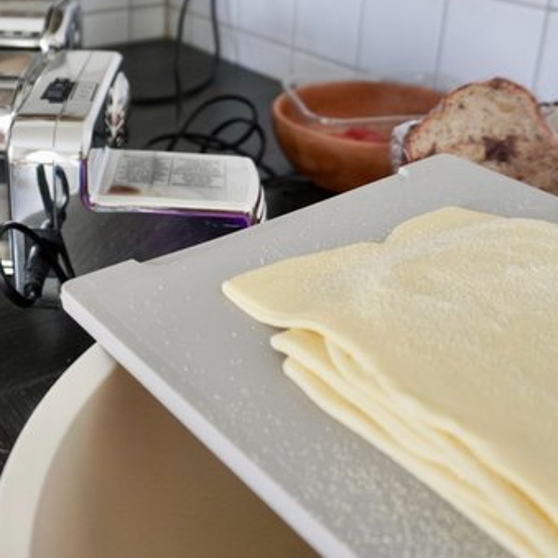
The camera is separated from the wooden bowl located at (346,129) by one hundred ten centimetres.
Looking through the camera, pixel (125,211) is about eighty-seven centimetres away.
The photo places pixel (107,315) at a depth of sixty-four centimetres.
Of the two, pixel (229,361) and the loaf of brown bread located at (499,137), the farther is the loaf of brown bread located at (499,137).
Along the camera's viewing axis, pixel (122,241) is eighty-nine centimetres out.
Straight-line distance, the wooden bowl located at (346,129) to pixel (125,211): thirty-two centimetres.
